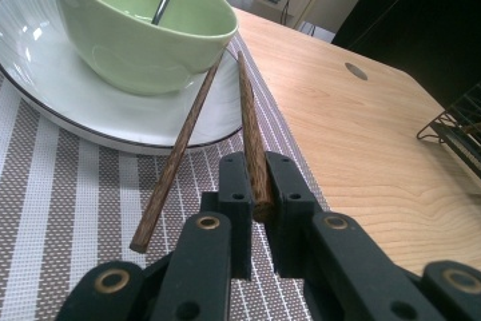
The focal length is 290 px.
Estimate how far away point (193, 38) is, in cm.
16.2
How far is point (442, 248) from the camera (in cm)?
27.1
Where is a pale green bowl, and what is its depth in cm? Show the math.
Position in the image: (144, 56)
Opposite edges: (75, 47), (225, 47)
Size in pixels = 225 - 75 = 150 px
Actual size ~ 9.3 cm
Depth = focal length * actual size / size in pixels = 290 * 9.3 / 150 = 18.0 cm
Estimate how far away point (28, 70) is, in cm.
17.9
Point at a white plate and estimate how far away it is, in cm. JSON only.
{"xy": [131, 123], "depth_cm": 19.4}
